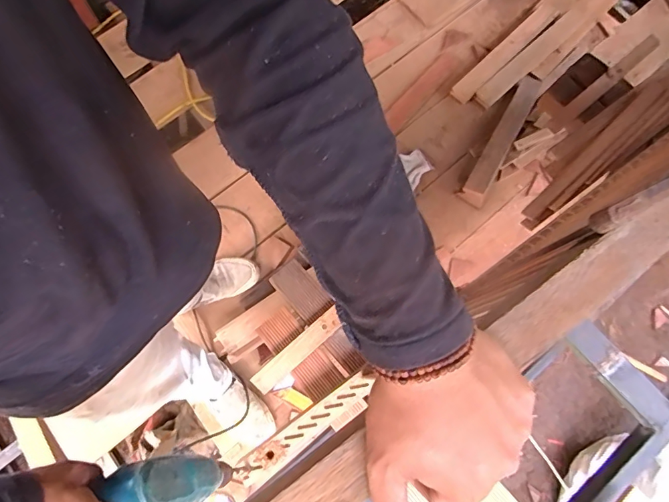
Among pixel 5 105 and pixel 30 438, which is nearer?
pixel 5 105

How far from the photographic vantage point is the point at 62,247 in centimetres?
25.0

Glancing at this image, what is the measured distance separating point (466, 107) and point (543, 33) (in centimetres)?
36.3

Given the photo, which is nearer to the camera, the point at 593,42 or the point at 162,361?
the point at 162,361

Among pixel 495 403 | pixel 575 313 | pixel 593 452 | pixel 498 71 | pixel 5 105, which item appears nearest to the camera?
pixel 5 105

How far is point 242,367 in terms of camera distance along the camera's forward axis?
1.149 metres

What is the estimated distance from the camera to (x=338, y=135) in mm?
231

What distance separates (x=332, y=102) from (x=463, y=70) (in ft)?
4.625

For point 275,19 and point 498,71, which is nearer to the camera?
point 275,19

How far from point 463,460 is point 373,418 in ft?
0.176

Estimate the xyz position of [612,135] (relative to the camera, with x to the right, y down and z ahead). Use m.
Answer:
(0.547, -0.228, 0.900)

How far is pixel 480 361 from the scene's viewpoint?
0.887 ft

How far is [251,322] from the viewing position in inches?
44.36

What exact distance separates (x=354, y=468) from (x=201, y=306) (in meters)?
1.007

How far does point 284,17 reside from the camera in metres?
0.216

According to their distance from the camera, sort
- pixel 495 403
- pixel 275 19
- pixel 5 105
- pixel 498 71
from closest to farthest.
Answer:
pixel 5 105
pixel 275 19
pixel 495 403
pixel 498 71

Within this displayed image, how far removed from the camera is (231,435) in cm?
110.1

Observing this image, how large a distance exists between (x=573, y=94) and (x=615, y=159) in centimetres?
16.8

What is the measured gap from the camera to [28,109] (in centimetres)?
19.8

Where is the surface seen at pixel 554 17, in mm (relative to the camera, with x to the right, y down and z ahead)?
(729, -777, 1512)

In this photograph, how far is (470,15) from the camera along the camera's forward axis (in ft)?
5.058

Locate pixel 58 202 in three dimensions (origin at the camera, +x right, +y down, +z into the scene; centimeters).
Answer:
(-15.0, -2.6, 23.4)

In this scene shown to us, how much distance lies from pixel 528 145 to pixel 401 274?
4.047 feet
